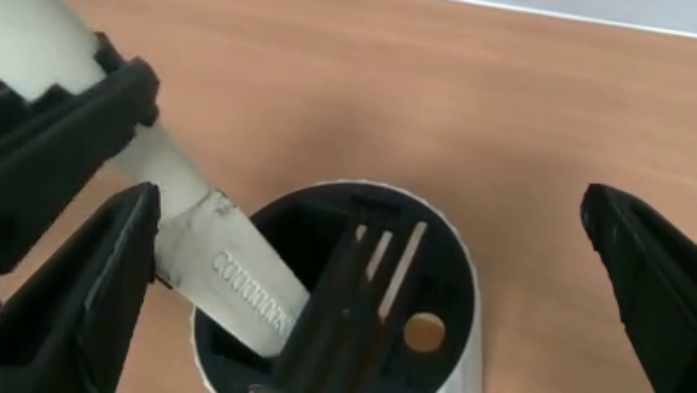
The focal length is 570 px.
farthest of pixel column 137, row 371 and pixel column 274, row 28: Pixel column 274, row 28
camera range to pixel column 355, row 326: 0.284 m
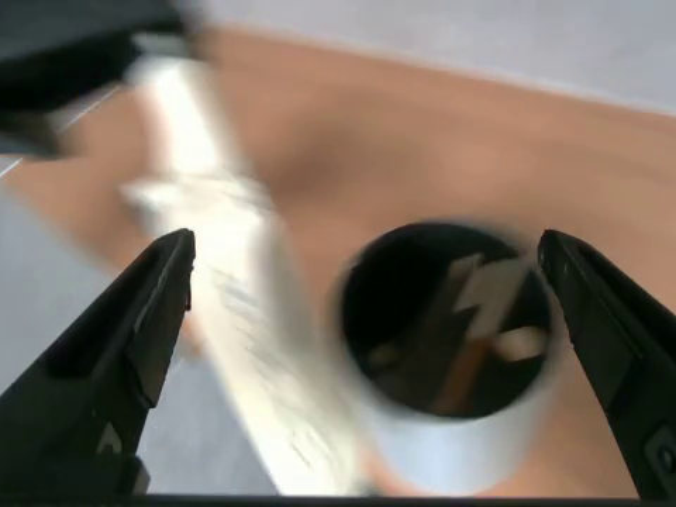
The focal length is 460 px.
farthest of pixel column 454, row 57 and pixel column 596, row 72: Pixel column 454, row 57
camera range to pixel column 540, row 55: 0.654 m
